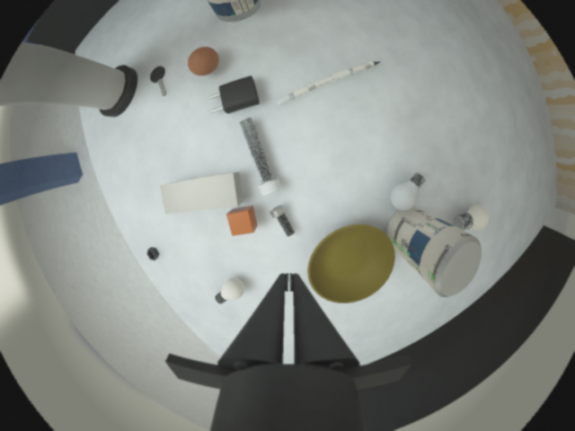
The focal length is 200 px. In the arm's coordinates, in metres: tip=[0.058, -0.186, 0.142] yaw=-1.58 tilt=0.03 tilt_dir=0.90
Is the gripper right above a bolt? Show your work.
Bolt: pixel (282, 219)
Where the gripper would land: (290, 233)
Gap right in the picture ≈ -0.010 m
Gap up in the picture ≈ 0.018 m
Picture right, in the arm's axes = (cos(yaw), sin(yaw)) = (cos(-1.58), sin(-1.58)) = (-0.009, -1.000)
Picture up, in the arm's axes = (-sin(yaw), cos(yaw)) = (1.000, -0.009)
Move = gap right × picture right + gap up × picture up = -0.010 × (-0.009, -1.000) + 0.018 × (1.000, -0.009) = (0.018, 0.010) m
Target = tip + move = (0.058, -0.186) + (0.018, 0.010) = (0.076, -0.176) m
Length of the move = √(0.018² + 0.010²) = 0.021 m
Lined up (within 0.02 m)? 0.021 ≥ 0.02, so no
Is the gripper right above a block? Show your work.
Block: pixel (242, 220)
Where the gripper would land: (290, 233)
Gap right in the picture ≈ -0.055 m
Gap up in the picture ≈ 0.020 m
Picture right, in the arm's axes = (cos(yaw), sin(yaw)) = (cos(-1.58), sin(-1.58)) = (-0.009, -1.000)
Picture up, in the arm's axes = (-sin(yaw), cos(yaw)) = (1.000, -0.009)
Move = gap right × picture right + gap up × picture up = -0.055 × (-0.009, -1.000) + 0.020 × (1.000, -0.009) = (0.020, 0.055) m
Target = tip + move = (0.058, -0.186) + (0.020, 0.055) = (0.078, -0.131) m
Length of the move = √(0.020² + 0.055²) = 0.059 m
Lined up (within 0.02 m)? 0.059 ≥ 0.02, so no
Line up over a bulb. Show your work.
Bulb: pixel (230, 291)
Where the gripper would land: (290, 233)
Gap right in the picture ≈ -0.080 m
Gap up in the picture ≈ -0.079 m
Picture right, in the arm's axes = (cos(yaw), sin(yaw)) = (cos(-1.58), sin(-1.58)) = (-0.009, -1.000)
Picture up, in the arm's axes = (-sin(yaw), cos(yaw)) = (1.000, -0.009)
Move = gap right × picture right + gap up × picture up = -0.080 × (-0.009, -1.000) + (-0.079) × (1.000, -0.009) = (-0.078, 0.081) m
Target = tip + move = (0.058, -0.186) + (-0.078, 0.081) = (-0.020, -0.105) m
Length of the move = √((-0.078)² + 0.081²) = 0.112 m
Already lined up (within 0.02 m)? 0.112 ≥ 0.02, so no
